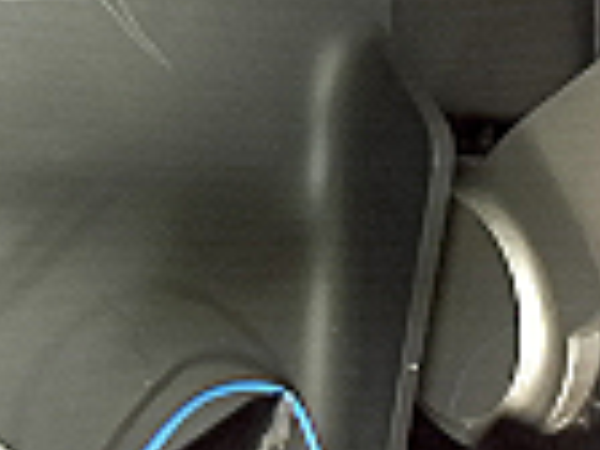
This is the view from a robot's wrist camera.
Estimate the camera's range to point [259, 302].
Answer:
around 20.5 cm
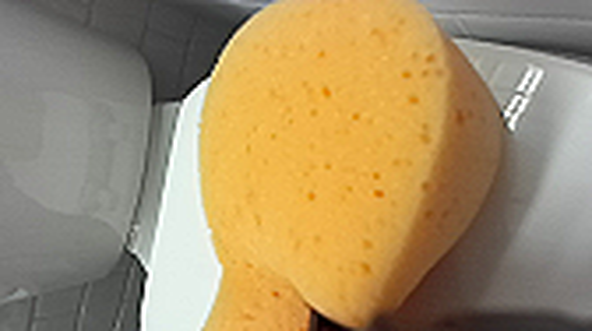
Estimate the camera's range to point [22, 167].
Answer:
around 32.3 cm
